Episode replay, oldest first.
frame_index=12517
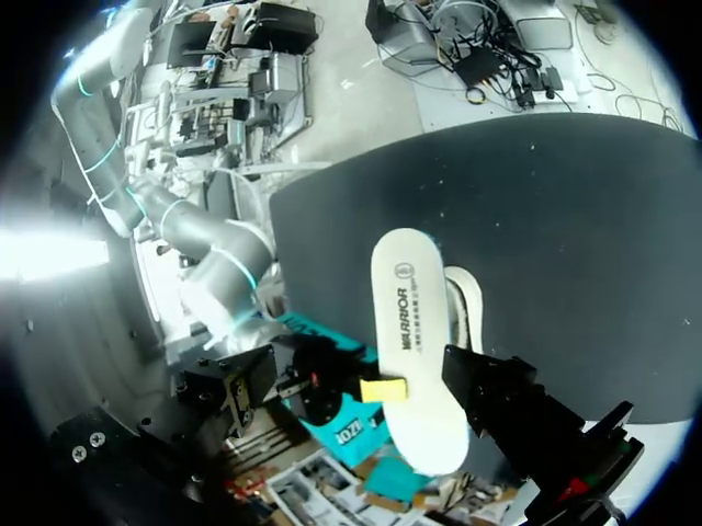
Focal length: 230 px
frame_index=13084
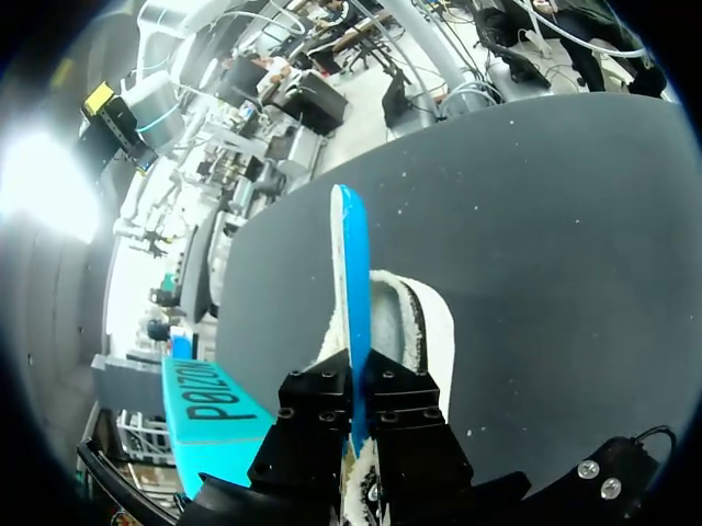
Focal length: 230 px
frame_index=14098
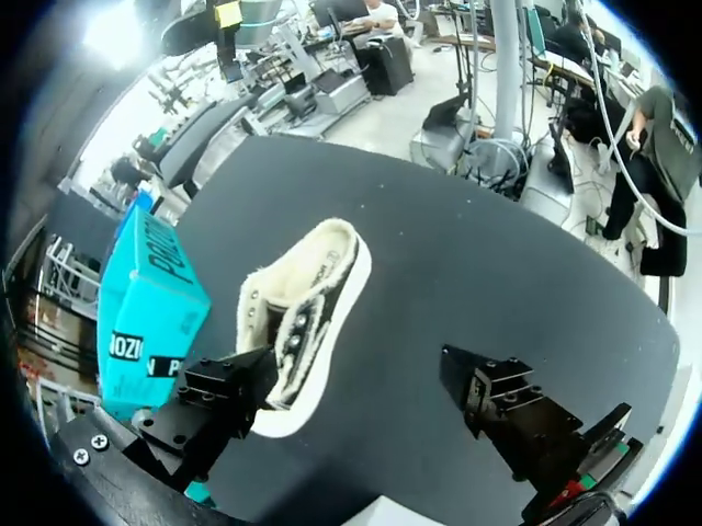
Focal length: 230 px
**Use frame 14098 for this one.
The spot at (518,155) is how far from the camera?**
~74.7cm

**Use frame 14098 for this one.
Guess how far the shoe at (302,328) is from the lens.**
~18.2cm

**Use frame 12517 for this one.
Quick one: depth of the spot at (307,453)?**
~220.9cm

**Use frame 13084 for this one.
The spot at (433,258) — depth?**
~17.9cm

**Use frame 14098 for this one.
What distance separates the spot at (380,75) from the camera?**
~153.6cm

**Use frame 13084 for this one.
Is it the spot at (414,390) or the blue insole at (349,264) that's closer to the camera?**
The spot at (414,390)

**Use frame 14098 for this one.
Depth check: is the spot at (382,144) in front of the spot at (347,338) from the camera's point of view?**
Nope

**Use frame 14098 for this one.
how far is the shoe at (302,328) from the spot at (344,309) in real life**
~8.0cm

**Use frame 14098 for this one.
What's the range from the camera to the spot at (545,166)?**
~68.4cm

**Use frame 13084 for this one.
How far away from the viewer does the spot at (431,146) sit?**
~20.4cm

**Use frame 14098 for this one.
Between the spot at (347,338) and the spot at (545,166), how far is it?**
~107.3cm

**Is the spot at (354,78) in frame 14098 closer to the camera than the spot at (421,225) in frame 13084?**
Nope

